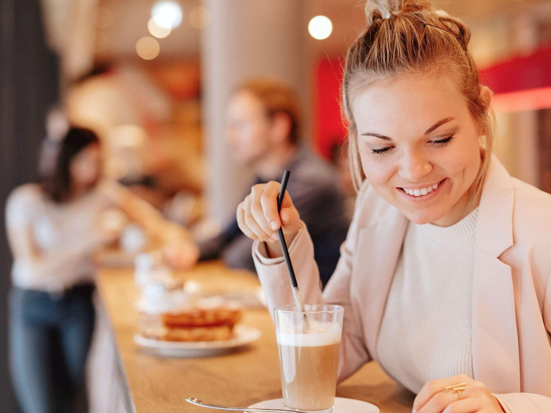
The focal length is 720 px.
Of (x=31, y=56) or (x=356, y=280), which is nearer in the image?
(x=356, y=280)

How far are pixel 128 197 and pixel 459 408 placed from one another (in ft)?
12.4

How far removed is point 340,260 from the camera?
161 cm

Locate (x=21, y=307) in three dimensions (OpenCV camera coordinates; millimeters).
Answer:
(-1285, 514, 3682)

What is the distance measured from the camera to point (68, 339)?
3.74m

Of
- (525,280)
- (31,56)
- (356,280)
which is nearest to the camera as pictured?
(525,280)

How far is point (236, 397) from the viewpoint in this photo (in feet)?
4.75

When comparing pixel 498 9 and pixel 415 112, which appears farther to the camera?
pixel 498 9

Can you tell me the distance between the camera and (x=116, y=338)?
81.1 inches

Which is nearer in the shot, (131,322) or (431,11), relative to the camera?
(431,11)

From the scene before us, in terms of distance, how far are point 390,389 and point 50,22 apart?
29.3ft

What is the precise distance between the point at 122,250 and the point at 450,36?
12.4 feet

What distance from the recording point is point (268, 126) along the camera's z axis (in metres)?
3.40

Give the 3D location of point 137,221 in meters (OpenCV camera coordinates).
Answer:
(-0.86, 0.09, 4.48)

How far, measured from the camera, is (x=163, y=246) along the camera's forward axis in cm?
463

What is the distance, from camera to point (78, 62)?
43.3 ft

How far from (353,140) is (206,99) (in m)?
4.11

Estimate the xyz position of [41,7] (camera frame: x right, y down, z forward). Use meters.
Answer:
(-2.36, -2.01, 7.34)

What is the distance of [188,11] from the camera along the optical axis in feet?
32.6

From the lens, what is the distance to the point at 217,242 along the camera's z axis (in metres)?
3.77

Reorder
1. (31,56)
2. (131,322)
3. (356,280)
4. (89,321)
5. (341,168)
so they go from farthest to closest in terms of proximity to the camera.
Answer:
1. (341,168)
2. (31,56)
3. (89,321)
4. (131,322)
5. (356,280)

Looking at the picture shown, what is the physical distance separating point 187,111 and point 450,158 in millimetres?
12827

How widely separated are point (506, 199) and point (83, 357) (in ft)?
9.67
